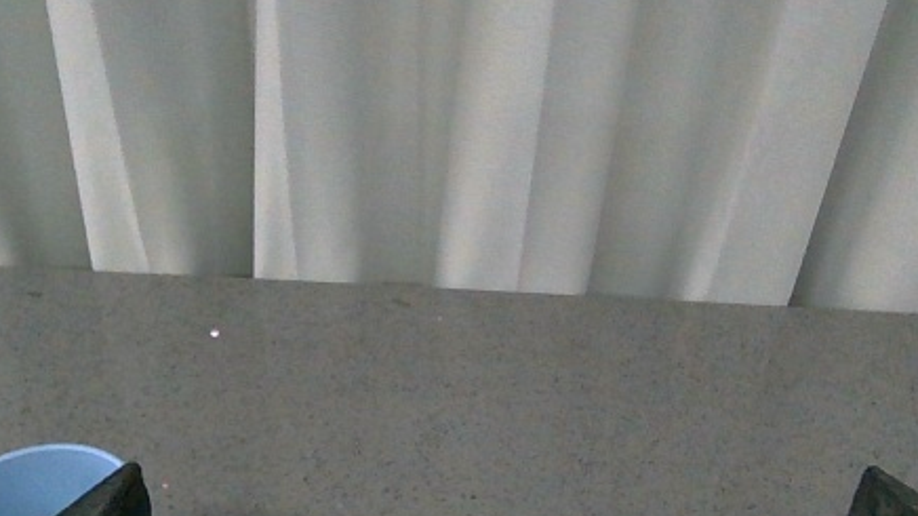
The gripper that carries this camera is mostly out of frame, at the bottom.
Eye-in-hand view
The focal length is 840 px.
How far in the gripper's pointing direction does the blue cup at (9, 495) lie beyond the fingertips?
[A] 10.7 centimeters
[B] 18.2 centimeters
[B]
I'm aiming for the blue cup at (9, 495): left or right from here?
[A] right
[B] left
[B]
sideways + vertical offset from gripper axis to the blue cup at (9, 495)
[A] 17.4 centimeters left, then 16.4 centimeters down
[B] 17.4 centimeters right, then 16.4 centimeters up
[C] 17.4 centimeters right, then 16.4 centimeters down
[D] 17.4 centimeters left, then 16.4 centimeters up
[A]
